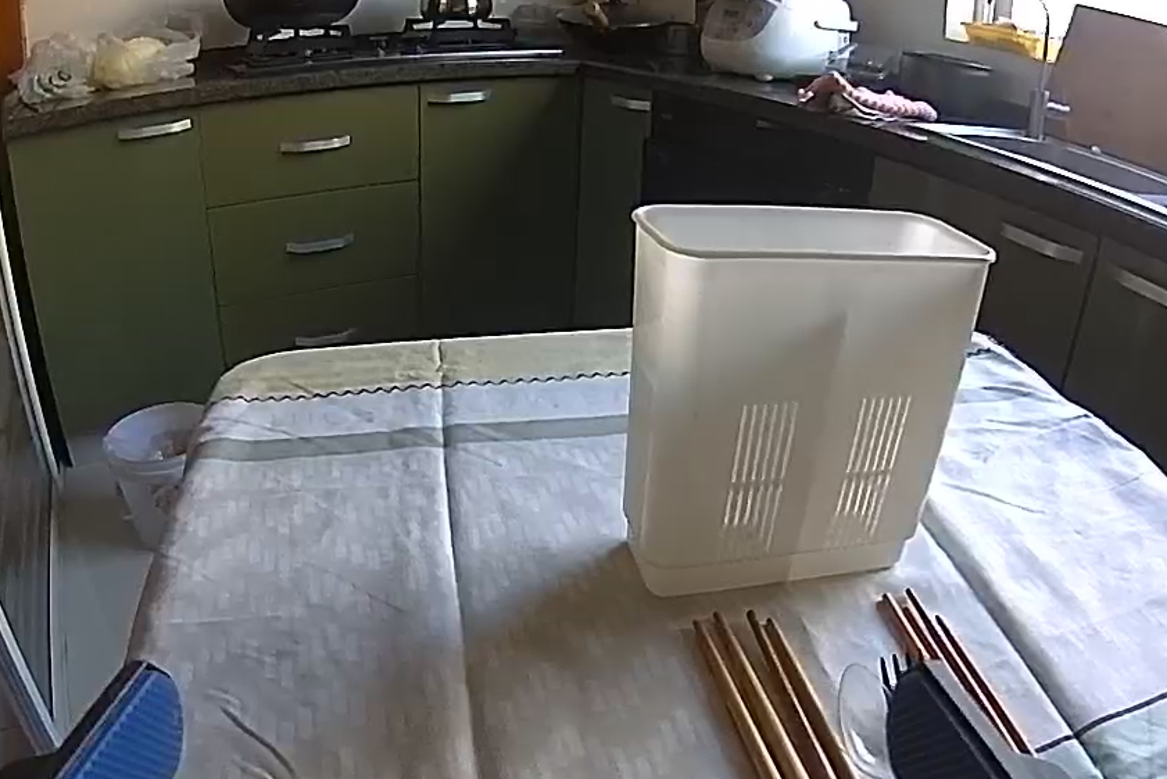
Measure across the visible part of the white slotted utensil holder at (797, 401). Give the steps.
Physical size ≈ 16.5 cm
Edges: (799, 581), (814, 207)
Apparent size = sqrt((814 - 799)^2 + (581 - 207)^2) = 374 px
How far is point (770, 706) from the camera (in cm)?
30.5
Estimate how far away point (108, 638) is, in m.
1.29
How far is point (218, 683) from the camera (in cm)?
31.5
